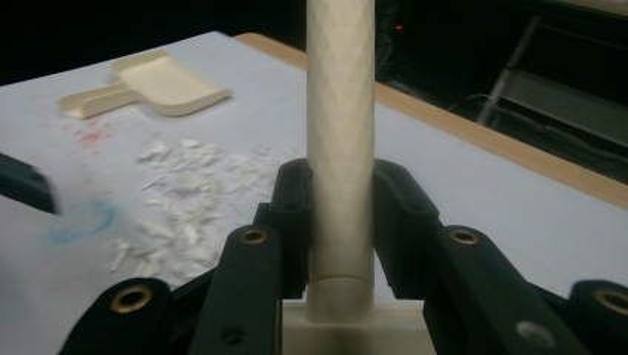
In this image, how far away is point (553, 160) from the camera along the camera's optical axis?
452mm

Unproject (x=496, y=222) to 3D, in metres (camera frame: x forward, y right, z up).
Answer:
(0.332, 0.190, -0.047)

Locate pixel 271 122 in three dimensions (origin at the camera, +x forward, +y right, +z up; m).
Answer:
(0.426, -0.055, 0.073)

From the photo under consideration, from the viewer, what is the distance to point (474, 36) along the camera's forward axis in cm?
148.3

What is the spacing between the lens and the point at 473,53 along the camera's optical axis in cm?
152.6

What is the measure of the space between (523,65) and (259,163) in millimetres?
1513

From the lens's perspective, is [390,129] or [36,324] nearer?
[36,324]

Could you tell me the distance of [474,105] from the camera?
5.325 ft

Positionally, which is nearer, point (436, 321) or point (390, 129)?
point (436, 321)

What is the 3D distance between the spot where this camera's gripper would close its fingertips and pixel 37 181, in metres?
0.15

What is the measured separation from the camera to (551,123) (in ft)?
4.77

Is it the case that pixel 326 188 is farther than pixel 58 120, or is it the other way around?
pixel 58 120

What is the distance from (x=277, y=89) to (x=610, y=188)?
47.3 centimetres

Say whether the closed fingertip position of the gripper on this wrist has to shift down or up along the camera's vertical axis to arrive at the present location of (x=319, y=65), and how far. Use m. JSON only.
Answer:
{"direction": "up", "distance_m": 0.040}

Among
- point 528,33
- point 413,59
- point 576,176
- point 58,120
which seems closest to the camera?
point 58,120

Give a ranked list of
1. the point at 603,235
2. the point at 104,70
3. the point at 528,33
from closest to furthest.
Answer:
1. the point at 603,235
2. the point at 104,70
3. the point at 528,33

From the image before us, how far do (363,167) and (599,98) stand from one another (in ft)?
5.56

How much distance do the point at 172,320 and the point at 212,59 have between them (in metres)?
0.56

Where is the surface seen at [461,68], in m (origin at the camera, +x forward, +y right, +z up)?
(1.600, 0.739, 0.542)

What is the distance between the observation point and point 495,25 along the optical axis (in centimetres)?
140.2

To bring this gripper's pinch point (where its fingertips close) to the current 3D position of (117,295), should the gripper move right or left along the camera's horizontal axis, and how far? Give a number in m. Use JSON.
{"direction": "left", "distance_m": 0.045}

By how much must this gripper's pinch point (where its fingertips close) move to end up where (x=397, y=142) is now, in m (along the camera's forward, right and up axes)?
(0.305, 0.100, 0.051)

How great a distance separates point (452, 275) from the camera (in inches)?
2.52

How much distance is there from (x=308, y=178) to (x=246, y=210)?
0.23 meters

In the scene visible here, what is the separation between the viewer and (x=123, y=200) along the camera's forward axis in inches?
12.02

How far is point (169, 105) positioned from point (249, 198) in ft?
0.59

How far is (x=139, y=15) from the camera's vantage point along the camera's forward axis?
714mm
